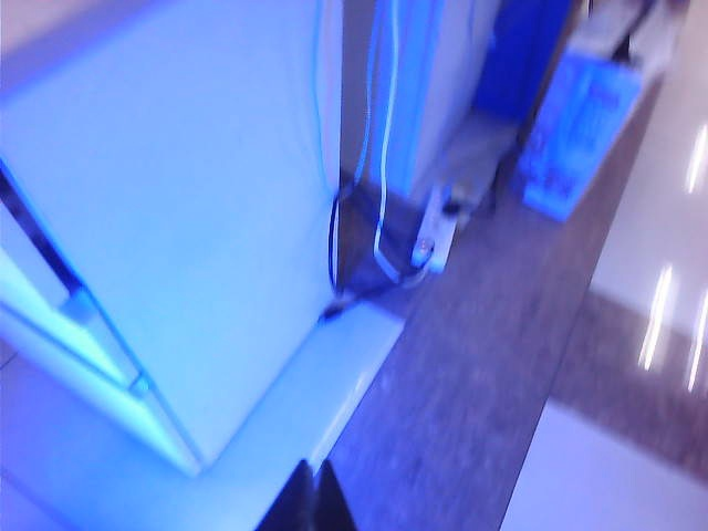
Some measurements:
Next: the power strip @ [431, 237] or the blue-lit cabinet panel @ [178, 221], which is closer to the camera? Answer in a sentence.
The nearer one is the blue-lit cabinet panel.
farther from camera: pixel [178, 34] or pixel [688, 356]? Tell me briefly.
Pixel [688, 356], by depth.
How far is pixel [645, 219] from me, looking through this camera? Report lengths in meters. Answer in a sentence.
It's roughly 1.283 metres from the lens.
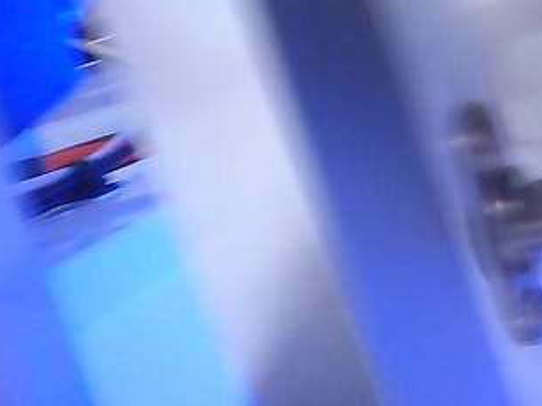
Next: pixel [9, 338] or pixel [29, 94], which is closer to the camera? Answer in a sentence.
The nearer one is pixel [9, 338].
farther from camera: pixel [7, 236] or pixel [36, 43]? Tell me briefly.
Pixel [36, 43], by depth.
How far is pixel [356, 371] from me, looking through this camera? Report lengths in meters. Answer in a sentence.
It's roughly 0.096 metres from the lens.
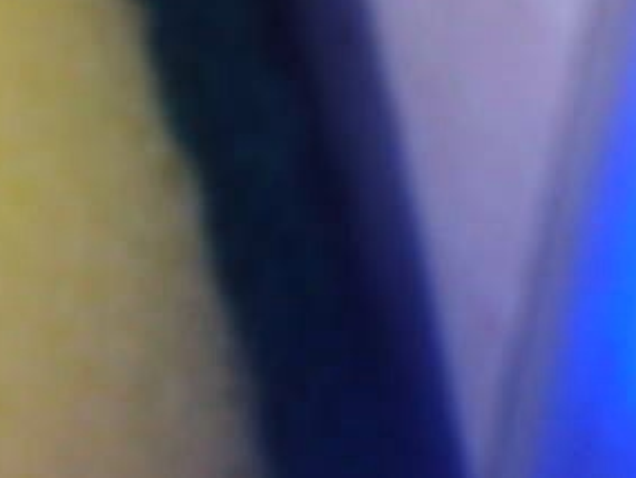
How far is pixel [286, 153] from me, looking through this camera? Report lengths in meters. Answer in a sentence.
It's roughly 0.104 metres from the lens.
